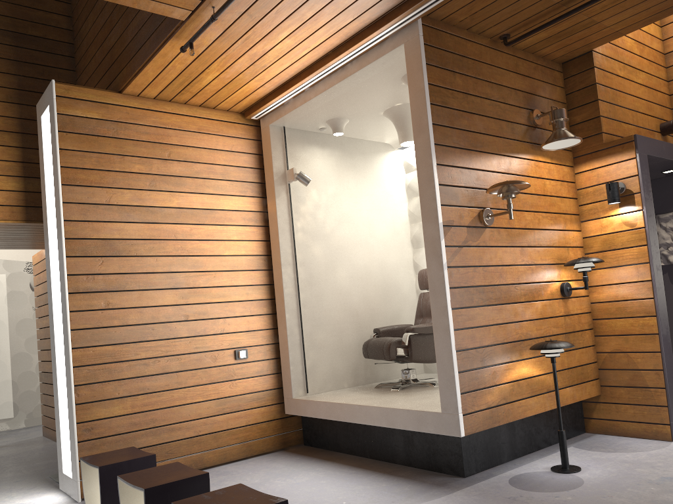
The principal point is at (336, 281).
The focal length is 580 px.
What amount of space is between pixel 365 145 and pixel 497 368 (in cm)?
294

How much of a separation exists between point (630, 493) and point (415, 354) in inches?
78.7

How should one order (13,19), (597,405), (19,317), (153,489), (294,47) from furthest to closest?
(19,317) > (13,19) > (597,405) > (294,47) > (153,489)

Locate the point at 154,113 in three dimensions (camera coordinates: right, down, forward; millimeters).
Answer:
(-1491, -1380, 4777)

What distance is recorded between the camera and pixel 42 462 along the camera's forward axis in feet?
18.5

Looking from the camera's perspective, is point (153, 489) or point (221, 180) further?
point (221, 180)

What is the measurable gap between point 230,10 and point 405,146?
2.18m

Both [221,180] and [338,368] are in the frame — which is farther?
[338,368]

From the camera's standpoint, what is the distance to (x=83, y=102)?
4.43 metres

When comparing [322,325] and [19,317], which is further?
[19,317]

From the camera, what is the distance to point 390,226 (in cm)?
604

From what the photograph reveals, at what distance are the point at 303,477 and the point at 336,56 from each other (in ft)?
10.1

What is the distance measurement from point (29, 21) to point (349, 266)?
3724 mm

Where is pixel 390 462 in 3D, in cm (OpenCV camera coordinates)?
(41, 138, 442)

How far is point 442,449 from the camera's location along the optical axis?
400 centimetres

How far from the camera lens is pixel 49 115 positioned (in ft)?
14.5

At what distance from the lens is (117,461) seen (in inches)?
139

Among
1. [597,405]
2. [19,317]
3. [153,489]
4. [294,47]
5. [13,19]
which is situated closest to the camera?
[153,489]

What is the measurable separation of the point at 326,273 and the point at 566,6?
288 centimetres

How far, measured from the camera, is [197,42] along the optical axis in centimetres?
392

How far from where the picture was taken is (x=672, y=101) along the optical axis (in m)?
5.49

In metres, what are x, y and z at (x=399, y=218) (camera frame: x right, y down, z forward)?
(0.67, -0.66, 6.14)

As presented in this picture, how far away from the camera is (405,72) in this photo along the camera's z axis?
14.3 ft
